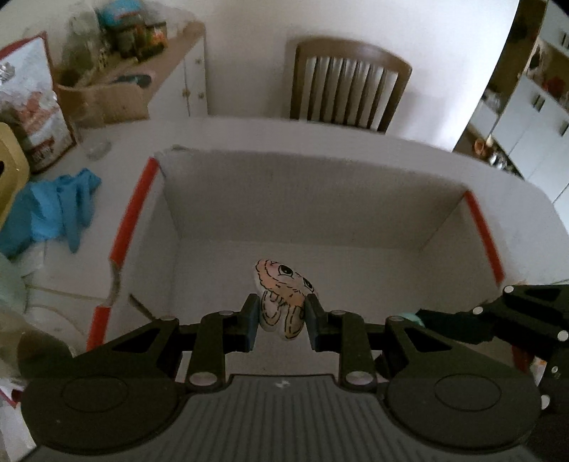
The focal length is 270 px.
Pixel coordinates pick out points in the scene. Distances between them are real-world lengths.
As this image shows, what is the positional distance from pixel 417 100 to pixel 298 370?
4.015 ft

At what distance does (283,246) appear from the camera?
272mm

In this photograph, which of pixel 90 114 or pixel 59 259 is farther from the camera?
pixel 90 114

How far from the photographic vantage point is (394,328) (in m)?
0.084

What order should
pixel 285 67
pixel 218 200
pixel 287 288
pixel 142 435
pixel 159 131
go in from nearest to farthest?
1. pixel 142 435
2. pixel 287 288
3. pixel 218 200
4. pixel 159 131
5. pixel 285 67

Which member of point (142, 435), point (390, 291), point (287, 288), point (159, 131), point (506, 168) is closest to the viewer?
point (142, 435)

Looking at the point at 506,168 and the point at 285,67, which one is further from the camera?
the point at 506,168

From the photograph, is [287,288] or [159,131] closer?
[287,288]

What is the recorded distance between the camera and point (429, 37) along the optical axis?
714 millimetres

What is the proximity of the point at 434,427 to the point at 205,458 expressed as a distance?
0.046m

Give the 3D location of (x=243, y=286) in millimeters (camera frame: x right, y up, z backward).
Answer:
(-37, -46, -244)

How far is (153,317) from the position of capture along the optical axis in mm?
184

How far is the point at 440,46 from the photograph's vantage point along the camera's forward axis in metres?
0.740

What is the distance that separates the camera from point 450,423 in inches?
1.47

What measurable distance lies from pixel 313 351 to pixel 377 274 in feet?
0.349

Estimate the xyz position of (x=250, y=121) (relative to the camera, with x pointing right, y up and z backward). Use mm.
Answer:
(-51, 185, -397)

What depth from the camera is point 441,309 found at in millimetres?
230

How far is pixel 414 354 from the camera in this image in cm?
6.4

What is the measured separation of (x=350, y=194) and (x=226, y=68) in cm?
92.3

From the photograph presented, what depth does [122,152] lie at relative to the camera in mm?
336

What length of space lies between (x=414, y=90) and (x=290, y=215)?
1101mm

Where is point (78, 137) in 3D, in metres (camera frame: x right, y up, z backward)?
(-0.300, 0.147, -0.285)

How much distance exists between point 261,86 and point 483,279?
1024mm
